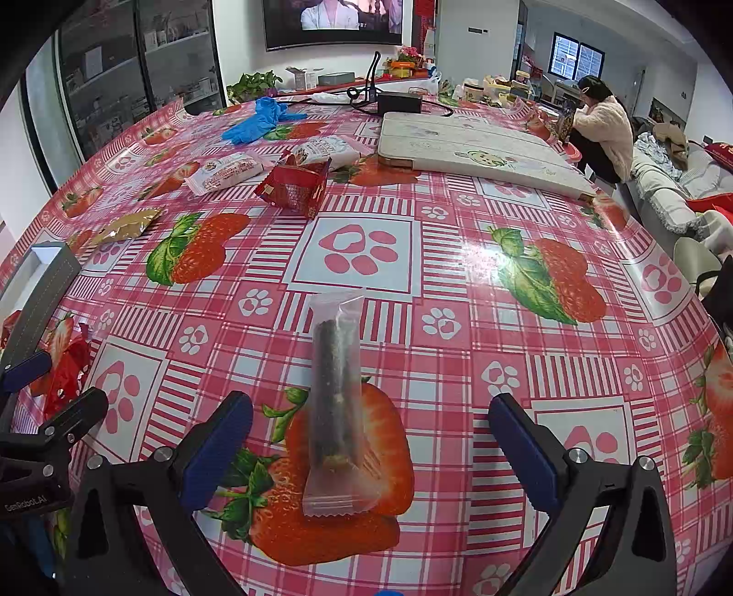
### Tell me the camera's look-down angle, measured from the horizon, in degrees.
52 degrees

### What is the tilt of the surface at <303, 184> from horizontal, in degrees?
54 degrees

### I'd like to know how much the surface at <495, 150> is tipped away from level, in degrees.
1 degree

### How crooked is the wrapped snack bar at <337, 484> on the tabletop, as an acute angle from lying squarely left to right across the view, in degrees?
88 degrees

